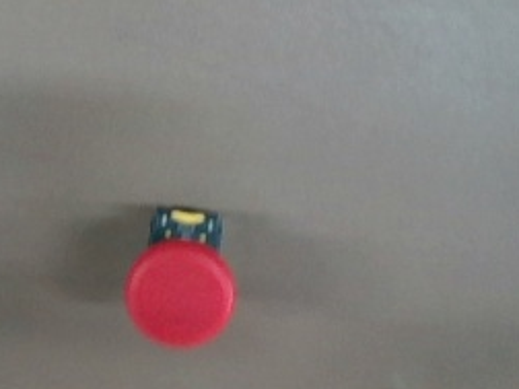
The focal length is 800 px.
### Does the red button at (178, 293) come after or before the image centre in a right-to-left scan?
after

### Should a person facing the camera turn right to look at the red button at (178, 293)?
yes

